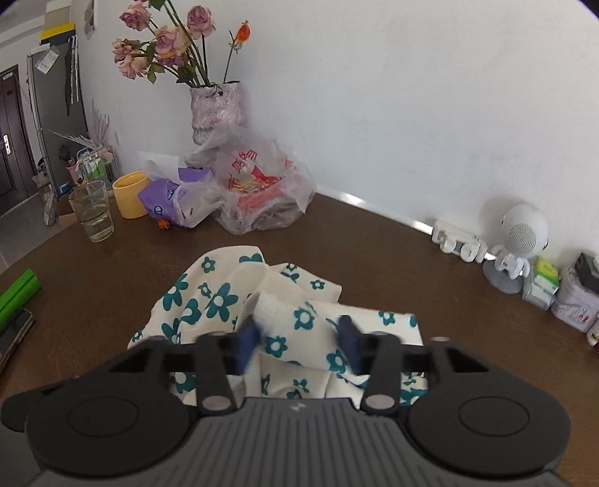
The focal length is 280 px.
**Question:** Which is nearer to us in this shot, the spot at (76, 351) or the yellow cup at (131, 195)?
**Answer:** spot at (76, 351)

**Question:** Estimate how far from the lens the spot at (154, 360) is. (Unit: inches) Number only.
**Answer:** 2.8

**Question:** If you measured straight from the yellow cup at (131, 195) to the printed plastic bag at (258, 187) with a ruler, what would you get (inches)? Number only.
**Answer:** 10.7

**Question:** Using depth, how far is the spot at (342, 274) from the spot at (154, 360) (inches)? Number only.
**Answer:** 13.5

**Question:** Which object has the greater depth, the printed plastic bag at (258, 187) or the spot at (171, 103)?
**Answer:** spot at (171, 103)

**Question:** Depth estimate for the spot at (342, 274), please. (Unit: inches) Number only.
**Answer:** 15.6

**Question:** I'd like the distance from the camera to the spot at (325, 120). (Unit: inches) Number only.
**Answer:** 19.8

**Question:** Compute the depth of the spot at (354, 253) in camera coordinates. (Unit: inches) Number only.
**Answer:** 17.2

